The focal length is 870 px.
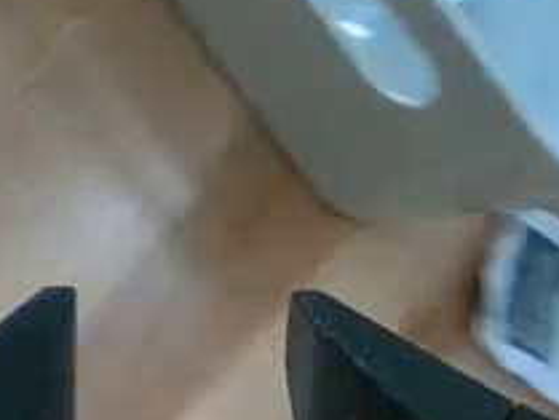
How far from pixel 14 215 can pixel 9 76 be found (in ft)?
0.115

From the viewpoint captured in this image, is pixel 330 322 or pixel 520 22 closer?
pixel 330 322

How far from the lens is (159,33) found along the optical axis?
22.8 centimetres

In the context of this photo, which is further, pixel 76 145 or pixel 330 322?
pixel 76 145

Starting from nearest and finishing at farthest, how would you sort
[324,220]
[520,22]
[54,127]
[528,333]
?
1. [54,127]
2. [324,220]
3. [528,333]
4. [520,22]

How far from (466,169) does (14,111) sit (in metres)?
0.104

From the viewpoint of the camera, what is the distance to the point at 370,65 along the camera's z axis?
0.195 meters

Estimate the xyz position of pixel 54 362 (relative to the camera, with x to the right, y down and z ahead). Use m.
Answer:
(-0.022, 0.015, 0.082)

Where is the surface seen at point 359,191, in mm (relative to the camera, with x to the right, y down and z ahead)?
(19, -5, 225)

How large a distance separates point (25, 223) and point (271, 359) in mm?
71

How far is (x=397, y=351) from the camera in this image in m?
0.091

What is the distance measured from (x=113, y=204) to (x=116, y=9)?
53mm

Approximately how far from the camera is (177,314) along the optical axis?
21.4cm

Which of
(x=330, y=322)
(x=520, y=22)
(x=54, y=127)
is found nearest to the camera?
(x=330, y=322)

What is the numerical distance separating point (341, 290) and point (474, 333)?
43 millimetres

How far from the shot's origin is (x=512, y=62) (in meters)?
0.279

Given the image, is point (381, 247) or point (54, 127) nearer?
point (54, 127)

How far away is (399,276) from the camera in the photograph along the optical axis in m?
0.249

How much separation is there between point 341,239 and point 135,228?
59mm

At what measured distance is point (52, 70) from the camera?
211 millimetres

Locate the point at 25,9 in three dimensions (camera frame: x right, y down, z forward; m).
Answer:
(-0.064, -0.051, 0.211)

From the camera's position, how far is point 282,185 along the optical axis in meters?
0.236

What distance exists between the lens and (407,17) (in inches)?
6.76
